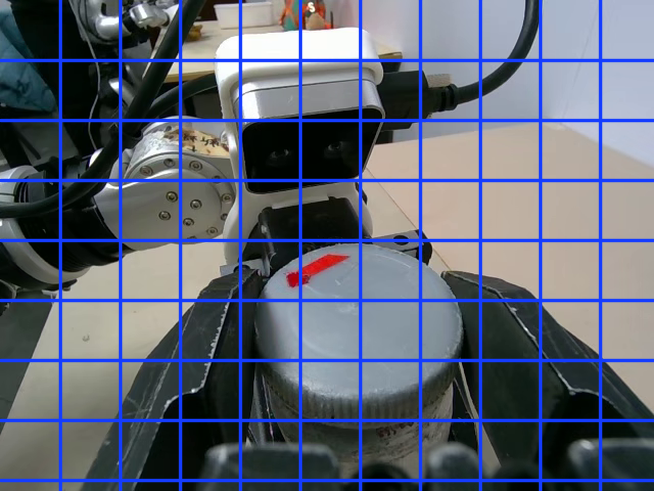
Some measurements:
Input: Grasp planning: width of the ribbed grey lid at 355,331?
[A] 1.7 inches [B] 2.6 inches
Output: [A] 1.7 inches
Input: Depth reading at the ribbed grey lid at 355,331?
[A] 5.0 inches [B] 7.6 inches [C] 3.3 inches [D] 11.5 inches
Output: [C] 3.3 inches
